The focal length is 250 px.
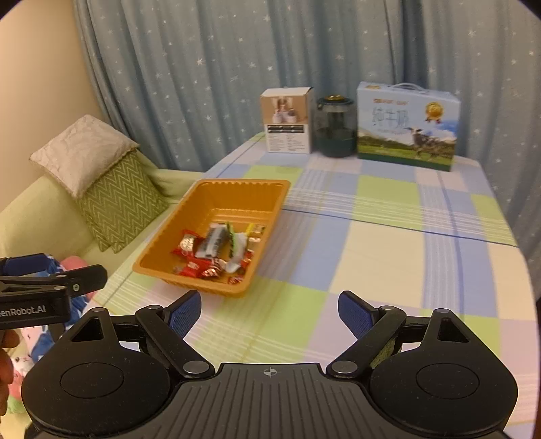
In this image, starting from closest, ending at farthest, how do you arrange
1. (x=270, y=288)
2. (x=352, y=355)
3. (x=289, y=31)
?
(x=352, y=355), (x=270, y=288), (x=289, y=31)

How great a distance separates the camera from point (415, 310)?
1.018 feet

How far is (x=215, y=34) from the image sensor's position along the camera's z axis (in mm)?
723

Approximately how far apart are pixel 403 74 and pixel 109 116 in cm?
149.2

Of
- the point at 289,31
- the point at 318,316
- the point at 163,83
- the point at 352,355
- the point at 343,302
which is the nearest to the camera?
the point at 352,355

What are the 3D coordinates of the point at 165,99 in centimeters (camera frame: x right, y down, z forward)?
(-50.4, -65.0, 102.6)

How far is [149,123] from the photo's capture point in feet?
3.835

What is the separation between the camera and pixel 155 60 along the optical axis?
89.0cm

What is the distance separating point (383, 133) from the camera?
0.568 m

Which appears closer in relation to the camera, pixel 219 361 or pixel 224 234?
pixel 219 361

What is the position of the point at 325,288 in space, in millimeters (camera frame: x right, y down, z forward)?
(85, 83, 371)

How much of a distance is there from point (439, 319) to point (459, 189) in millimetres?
596

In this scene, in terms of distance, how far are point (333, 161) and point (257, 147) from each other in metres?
0.268

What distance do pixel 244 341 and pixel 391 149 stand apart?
0.576m

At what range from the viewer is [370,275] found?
37.4 cm

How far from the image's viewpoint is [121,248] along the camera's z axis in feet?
3.420

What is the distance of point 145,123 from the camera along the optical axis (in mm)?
1166

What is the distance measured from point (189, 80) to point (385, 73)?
30.87 inches

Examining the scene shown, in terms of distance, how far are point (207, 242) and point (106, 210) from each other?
82.1 cm

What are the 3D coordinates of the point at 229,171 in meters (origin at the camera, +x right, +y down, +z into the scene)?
(-0.113, -0.175, 0.692)

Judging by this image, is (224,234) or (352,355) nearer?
(352,355)

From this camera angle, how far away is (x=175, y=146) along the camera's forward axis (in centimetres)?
119.8

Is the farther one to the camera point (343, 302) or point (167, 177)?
point (167, 177)
